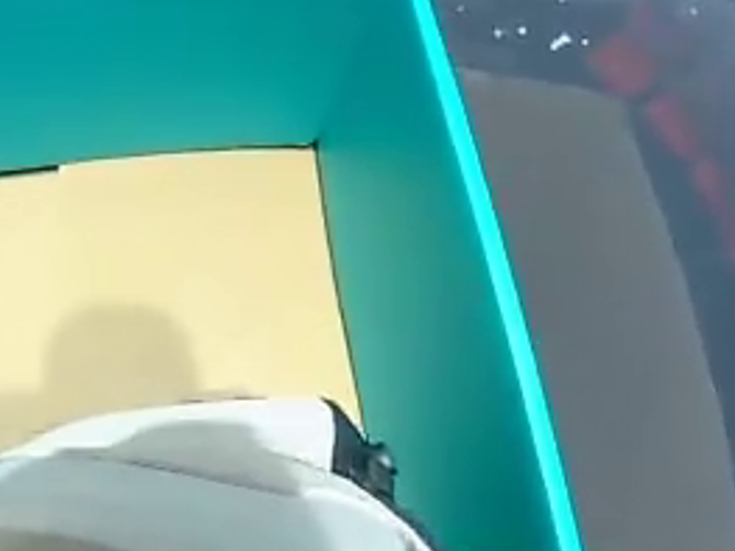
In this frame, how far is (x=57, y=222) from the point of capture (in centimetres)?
27.2

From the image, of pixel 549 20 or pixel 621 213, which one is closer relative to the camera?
pixel 621 213

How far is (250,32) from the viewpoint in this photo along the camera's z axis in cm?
24.0

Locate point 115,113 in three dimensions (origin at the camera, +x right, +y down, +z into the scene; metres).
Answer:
(-0.123, -0.081, 0.263)

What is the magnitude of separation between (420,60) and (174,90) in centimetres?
12.0

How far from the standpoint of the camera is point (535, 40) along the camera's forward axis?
490 mm

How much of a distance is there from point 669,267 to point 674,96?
0.27 m

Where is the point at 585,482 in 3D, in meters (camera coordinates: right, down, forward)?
(0.129, 0.122, 0.321)

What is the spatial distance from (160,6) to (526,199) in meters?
0.27

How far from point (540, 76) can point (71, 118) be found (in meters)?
0.36

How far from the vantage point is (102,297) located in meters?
0.27

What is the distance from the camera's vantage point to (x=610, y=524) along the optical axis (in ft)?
1.03

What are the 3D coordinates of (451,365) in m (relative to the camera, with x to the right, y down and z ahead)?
(0.029, 0.031, 0.202)

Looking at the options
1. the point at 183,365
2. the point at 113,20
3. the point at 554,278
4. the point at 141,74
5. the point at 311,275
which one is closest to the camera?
the point at 113,20

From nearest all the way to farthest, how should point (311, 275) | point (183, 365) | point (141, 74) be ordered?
1. point (141, 74)
2. point (183, 365)
3. point (311, 275)

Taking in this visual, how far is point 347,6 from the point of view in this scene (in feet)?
0.78

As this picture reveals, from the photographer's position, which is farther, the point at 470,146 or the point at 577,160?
the point at 577,160

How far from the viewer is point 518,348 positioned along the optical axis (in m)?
0.17

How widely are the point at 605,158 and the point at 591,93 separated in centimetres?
6.9

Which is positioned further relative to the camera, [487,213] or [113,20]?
[113,20]

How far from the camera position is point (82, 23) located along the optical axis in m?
0.21

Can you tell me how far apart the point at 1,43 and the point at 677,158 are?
0.56 metres

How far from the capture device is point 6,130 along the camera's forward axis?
245mm
